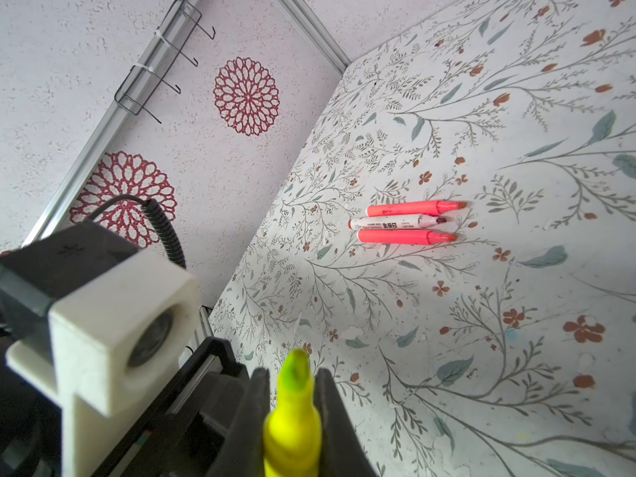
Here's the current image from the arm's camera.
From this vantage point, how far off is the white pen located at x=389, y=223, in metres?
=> 0.324 metres.
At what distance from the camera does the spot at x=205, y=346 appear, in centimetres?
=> Somewhere near 14.5 centimetres.
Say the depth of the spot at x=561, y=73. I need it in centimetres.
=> 27.3 centimetres or so.
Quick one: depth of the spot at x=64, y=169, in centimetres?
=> Somewhere near 48.6 centimetres.
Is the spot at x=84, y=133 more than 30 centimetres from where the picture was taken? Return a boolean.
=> true
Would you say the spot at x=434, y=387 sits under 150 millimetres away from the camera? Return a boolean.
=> false
